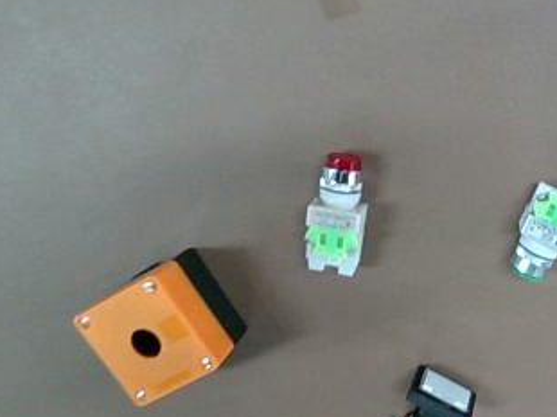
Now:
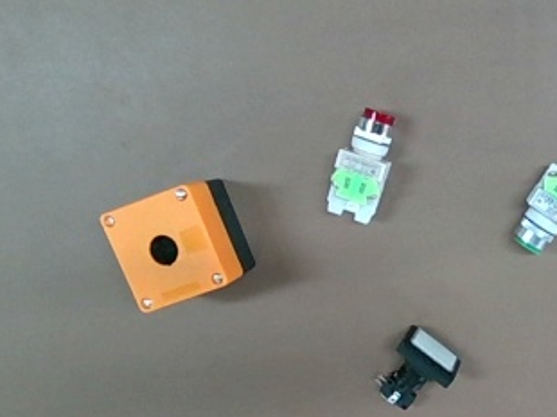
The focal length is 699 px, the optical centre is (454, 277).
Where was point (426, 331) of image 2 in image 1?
[435, 370]
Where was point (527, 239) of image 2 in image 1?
[524, 269]
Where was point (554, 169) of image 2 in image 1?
[543, 191]
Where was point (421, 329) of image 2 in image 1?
[429, 369]
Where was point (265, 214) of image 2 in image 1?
[245, 277]
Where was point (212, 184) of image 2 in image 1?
[184, 258]
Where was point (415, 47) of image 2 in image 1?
[372, 78]
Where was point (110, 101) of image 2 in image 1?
[60, 184]
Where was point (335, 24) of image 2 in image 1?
[279, 66]
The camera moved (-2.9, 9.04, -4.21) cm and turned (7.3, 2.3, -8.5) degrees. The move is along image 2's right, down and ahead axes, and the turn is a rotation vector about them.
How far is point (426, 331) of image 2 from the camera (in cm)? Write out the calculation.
Same point in image 1: (435, 370)
Lens distortion: small
With the camera's turn undone = (435, 370) rotated by (-7.3, -2.3, 8.5) degrees = (385, 457)
Disparity in y = 457 − 331 = 126 px
Pixels from centre = 457 − 277 = 180 px
Depth = (focal length × move down − pixels from centre × move ahead) ÷ disparity = (699 × 9.04 − 180 × (-4.21)) ÷ 126 = (6318.96 − (-757.8)) ÷ 126 = 7076.76 ÷ 126 = 56.2 cm
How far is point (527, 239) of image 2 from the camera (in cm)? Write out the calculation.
Same point in image 1: (524, 269)
Lens distortion: small
With the camera's turn undone = (524, 269) rotated by (-7.3, -2.3, 8.5) degrees = (490, 366)
Disparity in y = 366 − 239 = 127 px
Pixels from centre = 366 − 277 = 89 px
Depth = (focal length × move down − pixels from centre × move ahead) ÷ disparity = (699 × 9.04 − 89 × (-4.21)) ÷ 127 = (6318.96 − (-374.69)) ÷ 127 = 6693.65 ÷ 127 = 52.7 cm
